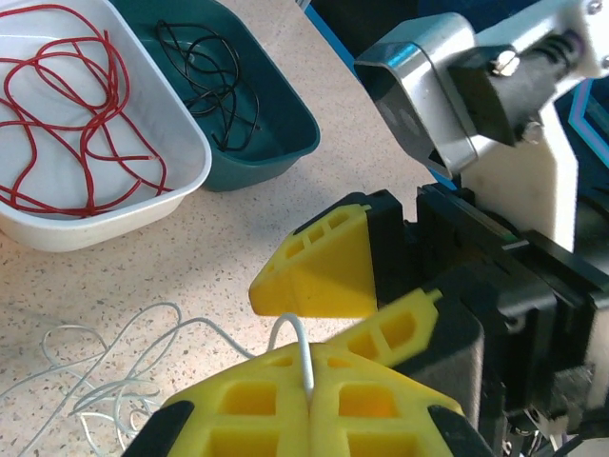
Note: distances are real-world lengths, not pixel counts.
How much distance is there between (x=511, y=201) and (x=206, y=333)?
0.26 m

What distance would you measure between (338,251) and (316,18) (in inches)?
30.59

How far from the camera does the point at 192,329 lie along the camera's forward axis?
0.990 feet

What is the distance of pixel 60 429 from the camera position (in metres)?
0.23

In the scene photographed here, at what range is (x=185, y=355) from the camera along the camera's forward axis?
288 mm

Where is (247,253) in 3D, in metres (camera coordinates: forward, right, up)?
(0.369, -0.056, -0.026)

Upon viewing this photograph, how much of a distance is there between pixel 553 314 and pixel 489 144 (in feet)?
0.16

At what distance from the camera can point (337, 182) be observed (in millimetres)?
508

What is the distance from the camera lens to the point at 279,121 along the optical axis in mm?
460

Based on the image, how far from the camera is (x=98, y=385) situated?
249 mm

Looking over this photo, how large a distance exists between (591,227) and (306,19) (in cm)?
73.1

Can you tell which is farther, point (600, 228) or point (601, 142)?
point (601, 142)

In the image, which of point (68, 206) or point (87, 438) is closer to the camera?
point (87, 438)

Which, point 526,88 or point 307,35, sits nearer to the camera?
point 526,88

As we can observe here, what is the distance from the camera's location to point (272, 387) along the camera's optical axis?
7.0 centimetres

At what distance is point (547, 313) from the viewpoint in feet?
0.30

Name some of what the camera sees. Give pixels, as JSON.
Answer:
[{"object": "black cable", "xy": [211, 81]}, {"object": "red cable", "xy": [71, 114]}]

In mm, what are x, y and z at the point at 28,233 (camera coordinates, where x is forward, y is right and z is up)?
(238, -180, -4)
